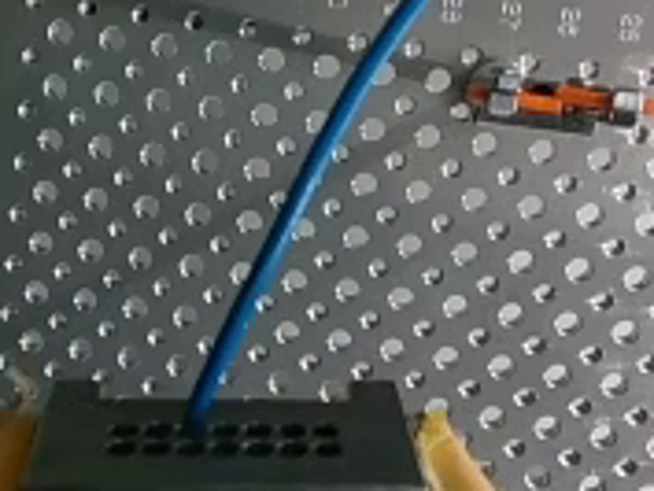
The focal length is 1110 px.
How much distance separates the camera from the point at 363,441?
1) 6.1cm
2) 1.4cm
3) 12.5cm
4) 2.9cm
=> 3
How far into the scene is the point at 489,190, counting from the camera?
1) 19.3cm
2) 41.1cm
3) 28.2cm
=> 2
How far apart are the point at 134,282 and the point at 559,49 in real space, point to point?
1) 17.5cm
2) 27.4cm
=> 1
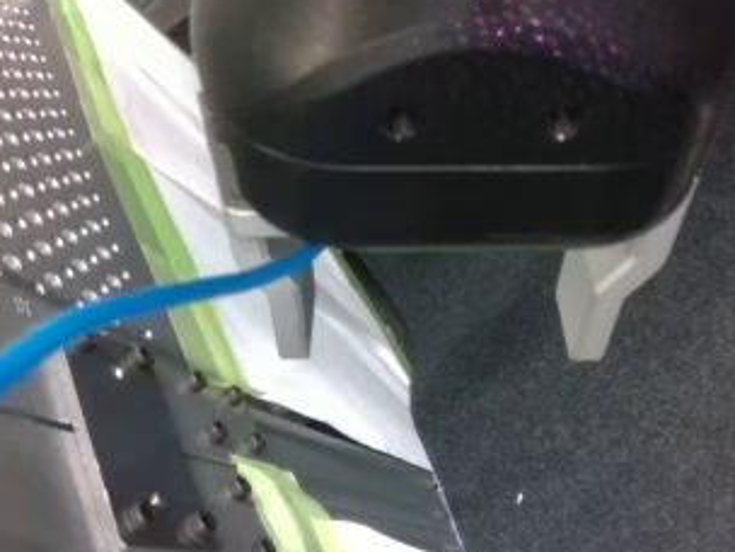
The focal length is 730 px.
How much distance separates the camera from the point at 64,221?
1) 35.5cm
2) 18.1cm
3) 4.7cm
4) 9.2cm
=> 1
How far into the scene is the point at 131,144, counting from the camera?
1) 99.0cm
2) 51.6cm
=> 2
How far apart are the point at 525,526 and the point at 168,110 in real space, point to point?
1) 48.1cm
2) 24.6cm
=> 1
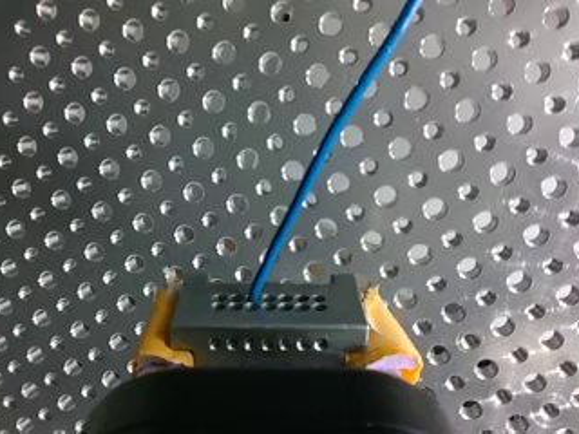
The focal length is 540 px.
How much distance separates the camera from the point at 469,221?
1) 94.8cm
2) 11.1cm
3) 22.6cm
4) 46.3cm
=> 3
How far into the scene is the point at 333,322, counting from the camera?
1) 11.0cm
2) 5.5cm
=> 1
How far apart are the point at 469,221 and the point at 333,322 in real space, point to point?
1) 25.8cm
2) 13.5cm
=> 2
